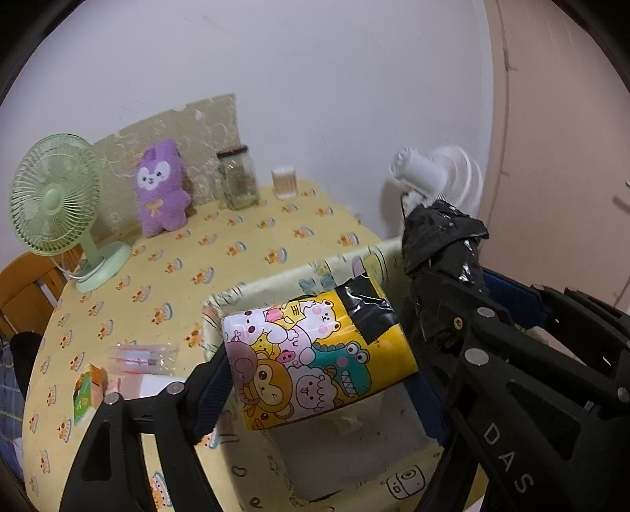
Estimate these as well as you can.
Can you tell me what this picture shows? A black gripper is at a colourful cartoon-print pack above an open bin, beside a yellow-covered table with a green fan, a purple plush toy and a glass jar.
distance camera the cartoon-print tissue pack at [315, 355]
In m, please. 0.095 meters.
Quick one: depth of the open fabric storage bin at [276, 284] in m? Depth: 0.171 meters.
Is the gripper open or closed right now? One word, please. Open
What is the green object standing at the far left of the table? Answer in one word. Fan
If I'm looking through this camera, how far away is point [235, 108] in m? It's 0.480 meters away.
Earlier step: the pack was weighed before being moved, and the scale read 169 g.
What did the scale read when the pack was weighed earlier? It read 169 g
Depth to point [308, 82], please. In m, please. It's 0.497 meters away.
